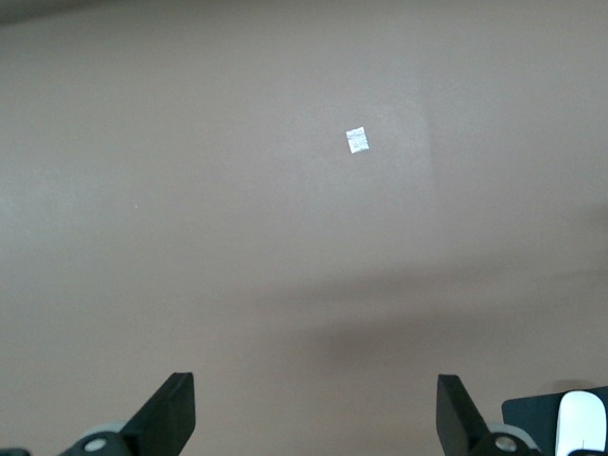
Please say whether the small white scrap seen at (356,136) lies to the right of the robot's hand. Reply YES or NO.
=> YES
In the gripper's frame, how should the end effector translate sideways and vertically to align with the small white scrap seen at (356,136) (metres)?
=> right 0.028 / up 0.149
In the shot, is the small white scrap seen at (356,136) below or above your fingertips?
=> above
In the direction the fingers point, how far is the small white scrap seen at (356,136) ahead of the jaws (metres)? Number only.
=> 0.389
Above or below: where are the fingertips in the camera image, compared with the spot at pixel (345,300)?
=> below
